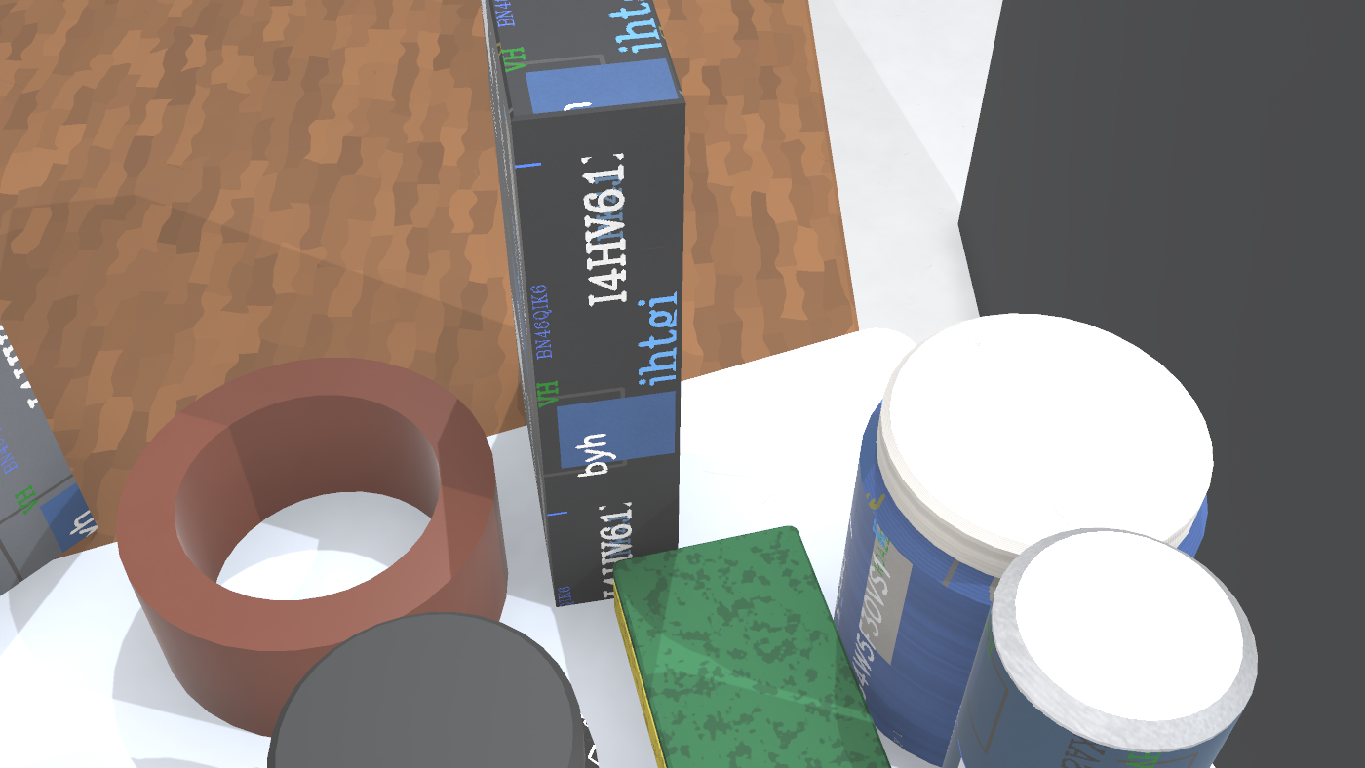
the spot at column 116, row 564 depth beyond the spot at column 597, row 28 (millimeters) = 124
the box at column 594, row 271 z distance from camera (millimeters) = 348
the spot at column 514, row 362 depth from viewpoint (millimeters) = 521
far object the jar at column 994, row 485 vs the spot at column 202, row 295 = spot at column 202, row 295
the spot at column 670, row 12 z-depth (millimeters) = 676
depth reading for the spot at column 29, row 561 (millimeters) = 451
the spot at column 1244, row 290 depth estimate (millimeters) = 1014
